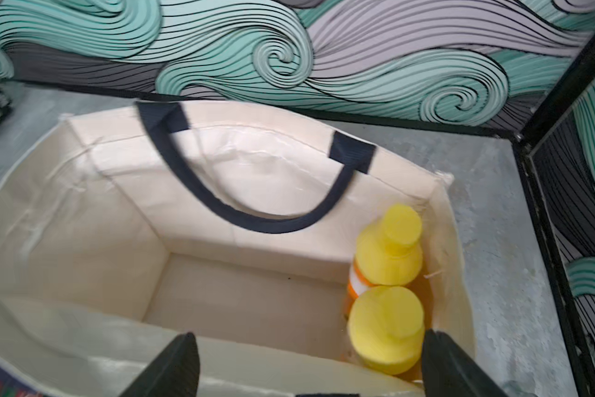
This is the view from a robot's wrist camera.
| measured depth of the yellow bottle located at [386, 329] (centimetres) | 18.9 |
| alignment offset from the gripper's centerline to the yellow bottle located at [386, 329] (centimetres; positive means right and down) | [4.9, 7.5] |
